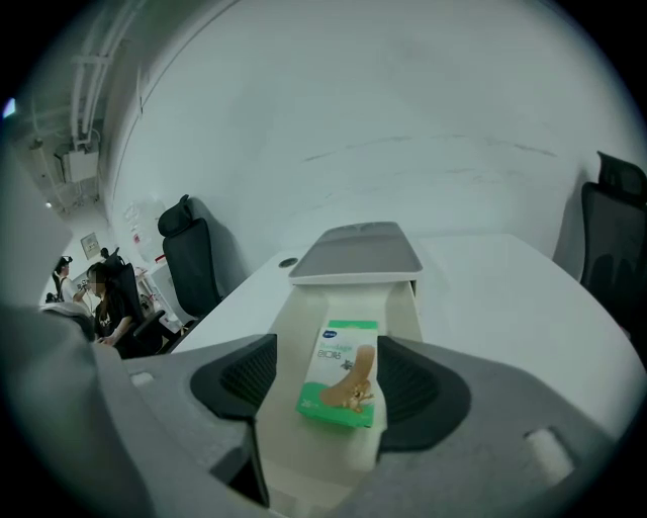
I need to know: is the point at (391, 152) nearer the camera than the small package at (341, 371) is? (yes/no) no
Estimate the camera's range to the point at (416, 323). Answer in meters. 0.145 meters from the camera.
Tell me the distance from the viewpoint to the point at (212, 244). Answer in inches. About 29.7 inches.
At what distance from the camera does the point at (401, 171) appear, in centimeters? Somewhere near 39.6 centimeters.
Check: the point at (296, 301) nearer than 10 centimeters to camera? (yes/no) no
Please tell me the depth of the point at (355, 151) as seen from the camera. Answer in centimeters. It's 40.7 centimeters away.
